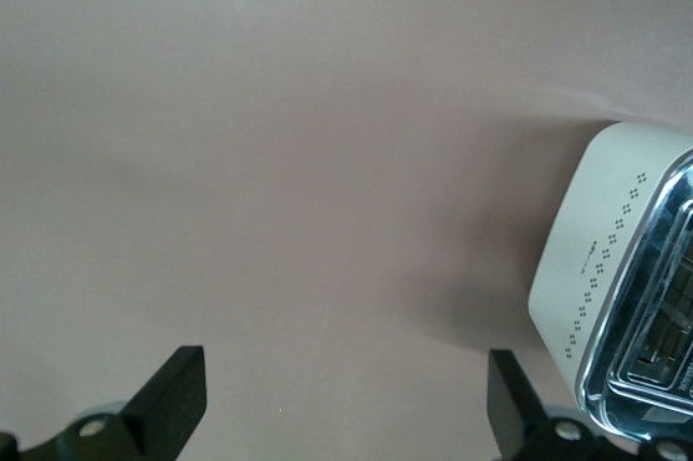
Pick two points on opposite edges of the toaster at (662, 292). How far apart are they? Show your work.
Physical size ≈ 24.5 cm
Edge pixels: (637, 438), (690, 135)
Size in pixels = √((690 − 637)² + (438 − 135)²) = 308 px
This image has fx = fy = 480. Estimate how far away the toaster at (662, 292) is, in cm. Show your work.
Depth = focal length × physical size ÷ size in pixels = 480 × 24.5 ÷ 308 = 38.2 cm
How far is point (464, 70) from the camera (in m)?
0.50
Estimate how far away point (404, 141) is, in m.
0.52
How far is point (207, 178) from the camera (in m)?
0.54
